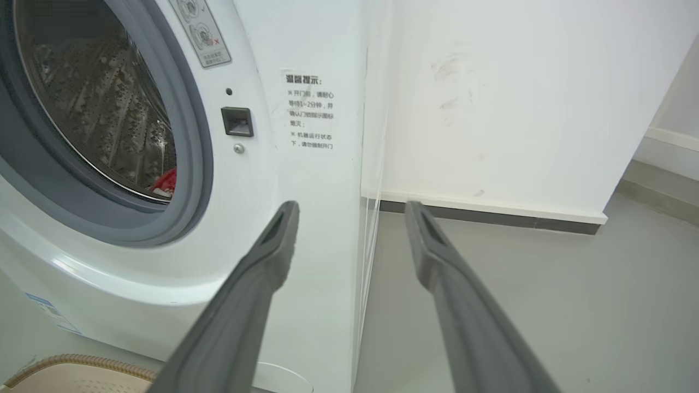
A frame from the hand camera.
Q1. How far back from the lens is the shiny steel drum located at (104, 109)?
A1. The camera is 54 cm from the shiny steel drum located at (104, 109).

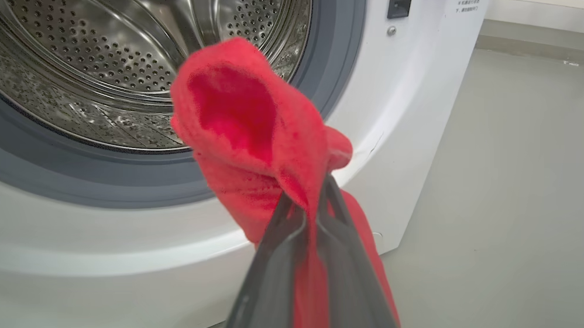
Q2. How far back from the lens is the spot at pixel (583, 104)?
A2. The camera is 93 cm from the spot at pixel (583, 104).

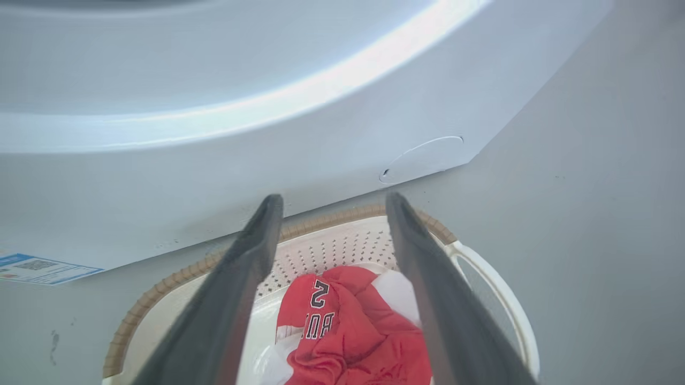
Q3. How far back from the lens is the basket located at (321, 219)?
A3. The camera is 24 cm from the basket located at (321, 219).

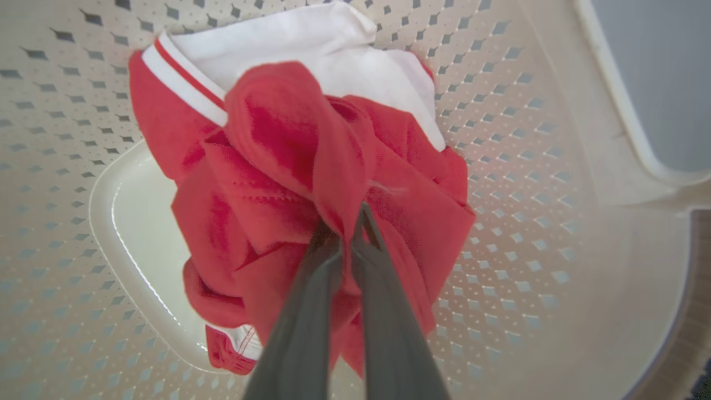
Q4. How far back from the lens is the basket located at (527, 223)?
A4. The camera is 17 cm from the basket located at (527, 223).

